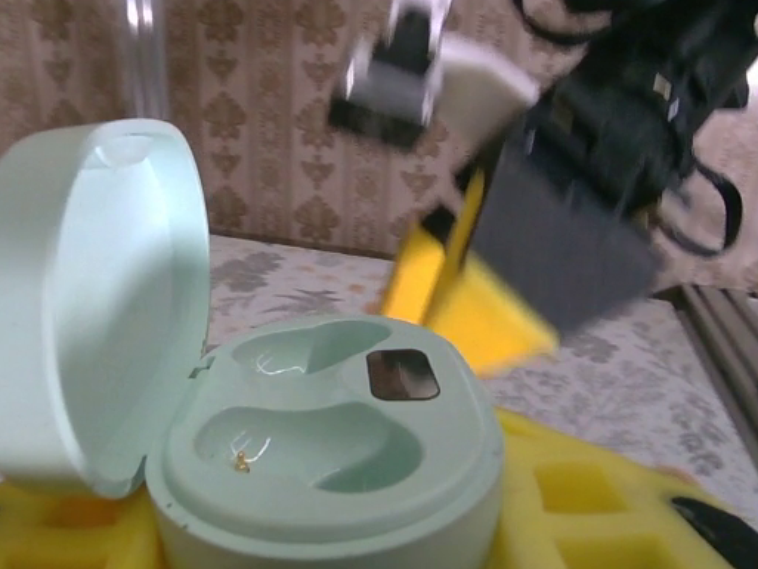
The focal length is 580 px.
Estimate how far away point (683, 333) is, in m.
0.583
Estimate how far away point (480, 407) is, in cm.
6.5
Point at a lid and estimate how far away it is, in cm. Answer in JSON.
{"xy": [84, 278], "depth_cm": 7.0}
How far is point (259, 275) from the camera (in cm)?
69.3
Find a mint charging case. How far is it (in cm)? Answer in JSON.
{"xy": [324, 448], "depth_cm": 6.3}
